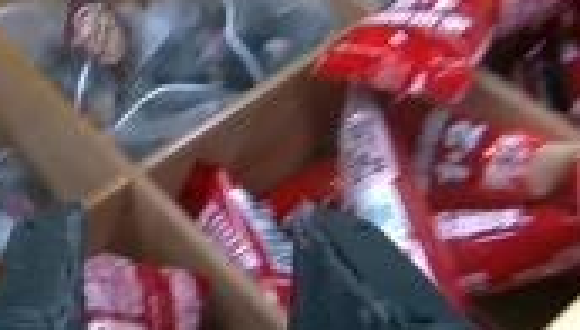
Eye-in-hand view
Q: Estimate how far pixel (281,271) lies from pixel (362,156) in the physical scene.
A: approx. 2.8 centimeters
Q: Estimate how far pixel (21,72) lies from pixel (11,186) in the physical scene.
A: approx. 3.6 centimeters
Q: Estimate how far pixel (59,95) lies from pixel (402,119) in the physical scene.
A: approx. 7.2 centimeters
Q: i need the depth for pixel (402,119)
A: approx. 16.1 centimeters
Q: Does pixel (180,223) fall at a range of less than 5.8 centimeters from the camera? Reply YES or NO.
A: NO
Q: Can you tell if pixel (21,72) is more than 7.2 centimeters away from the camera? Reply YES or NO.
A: YES
